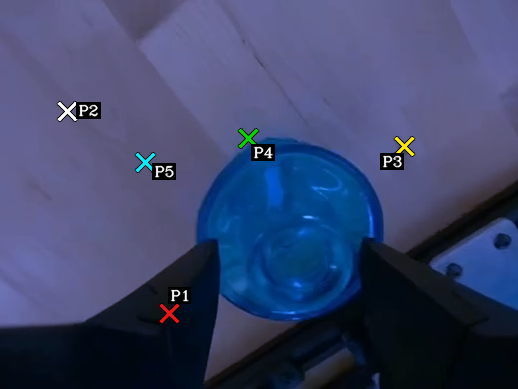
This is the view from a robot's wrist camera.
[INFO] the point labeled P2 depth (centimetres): 18.8
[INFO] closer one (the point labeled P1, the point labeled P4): point labeled P1
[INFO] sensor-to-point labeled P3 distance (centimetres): 19.8
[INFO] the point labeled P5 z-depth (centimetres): 19.7
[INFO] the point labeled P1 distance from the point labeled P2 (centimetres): 16.8
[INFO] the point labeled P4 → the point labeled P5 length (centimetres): 6.0
